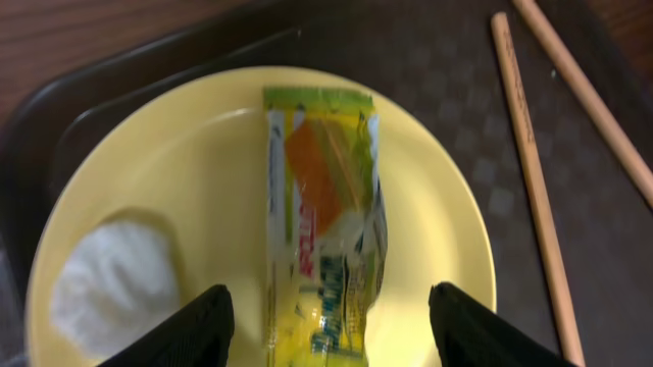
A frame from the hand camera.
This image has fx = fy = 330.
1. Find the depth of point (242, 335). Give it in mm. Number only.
140
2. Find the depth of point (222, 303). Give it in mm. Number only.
94
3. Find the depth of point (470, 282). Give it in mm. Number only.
141
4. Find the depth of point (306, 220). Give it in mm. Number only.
147
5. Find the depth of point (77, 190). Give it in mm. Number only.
133
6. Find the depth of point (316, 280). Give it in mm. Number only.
143
